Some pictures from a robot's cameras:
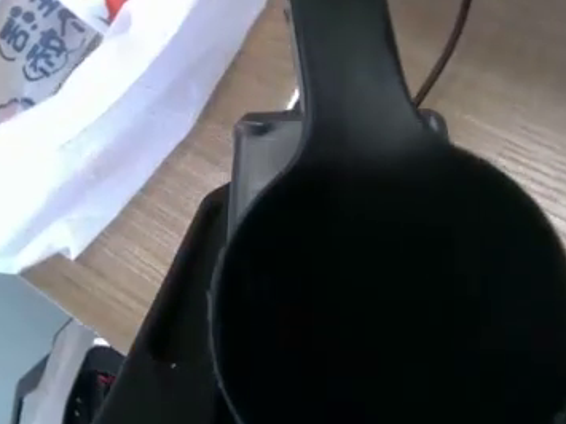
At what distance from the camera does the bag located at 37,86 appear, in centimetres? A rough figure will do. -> 38
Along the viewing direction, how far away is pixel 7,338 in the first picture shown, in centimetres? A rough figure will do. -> 126
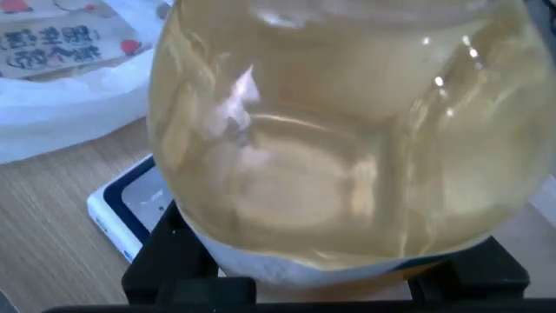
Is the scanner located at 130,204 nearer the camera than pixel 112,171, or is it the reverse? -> scanner located at 130,204
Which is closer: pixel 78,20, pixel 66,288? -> pixel 66,288
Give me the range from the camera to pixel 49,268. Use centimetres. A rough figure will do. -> 28
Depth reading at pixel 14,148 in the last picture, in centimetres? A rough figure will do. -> 29
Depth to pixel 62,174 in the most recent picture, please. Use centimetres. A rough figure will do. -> 32
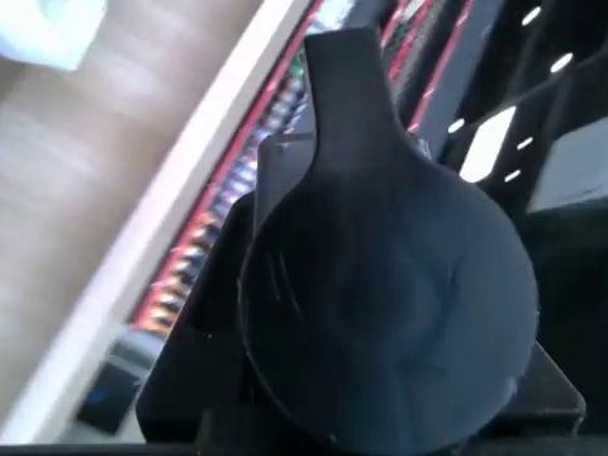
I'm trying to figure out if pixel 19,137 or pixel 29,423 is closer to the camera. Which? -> pixel 29,423
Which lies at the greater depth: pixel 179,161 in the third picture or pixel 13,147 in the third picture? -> pixel 13,147 in the third picture
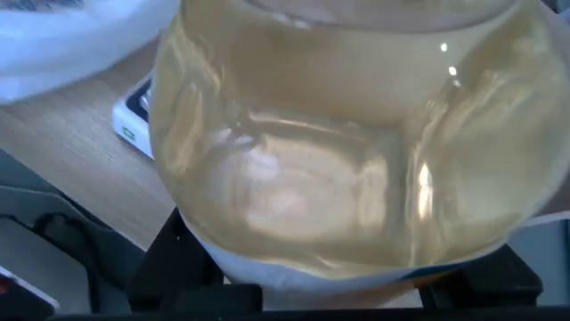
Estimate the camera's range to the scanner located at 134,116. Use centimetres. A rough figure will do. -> 35
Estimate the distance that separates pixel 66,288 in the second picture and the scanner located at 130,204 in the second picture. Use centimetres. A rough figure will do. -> 11
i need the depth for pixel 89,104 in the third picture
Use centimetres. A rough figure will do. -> 49
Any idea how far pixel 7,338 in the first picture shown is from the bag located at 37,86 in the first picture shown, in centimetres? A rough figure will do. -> 109
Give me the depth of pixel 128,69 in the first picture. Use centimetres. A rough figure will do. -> 28
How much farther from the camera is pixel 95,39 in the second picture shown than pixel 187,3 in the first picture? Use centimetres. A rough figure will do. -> 12
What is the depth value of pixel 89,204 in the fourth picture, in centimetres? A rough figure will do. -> 35
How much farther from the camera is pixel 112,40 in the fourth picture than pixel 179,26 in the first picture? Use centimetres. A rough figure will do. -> 8
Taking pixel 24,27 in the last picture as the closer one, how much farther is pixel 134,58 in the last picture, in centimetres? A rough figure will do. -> 12
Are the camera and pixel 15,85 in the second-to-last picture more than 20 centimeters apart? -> Yep
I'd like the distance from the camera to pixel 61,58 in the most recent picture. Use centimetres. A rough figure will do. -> 34
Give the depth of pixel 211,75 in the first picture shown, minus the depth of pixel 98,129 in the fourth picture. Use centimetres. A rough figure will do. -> -5
